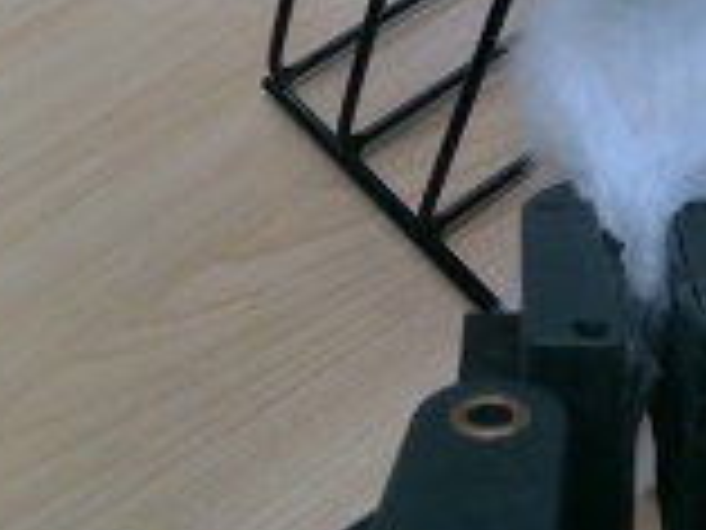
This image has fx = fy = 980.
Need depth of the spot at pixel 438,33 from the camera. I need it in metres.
0.257 m

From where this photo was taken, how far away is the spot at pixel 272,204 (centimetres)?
23.6 cm

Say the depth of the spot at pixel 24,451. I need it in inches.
8.4 in

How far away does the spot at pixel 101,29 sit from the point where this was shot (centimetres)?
27.7 cm

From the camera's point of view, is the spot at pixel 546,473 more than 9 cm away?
no

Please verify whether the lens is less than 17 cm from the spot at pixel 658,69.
yes

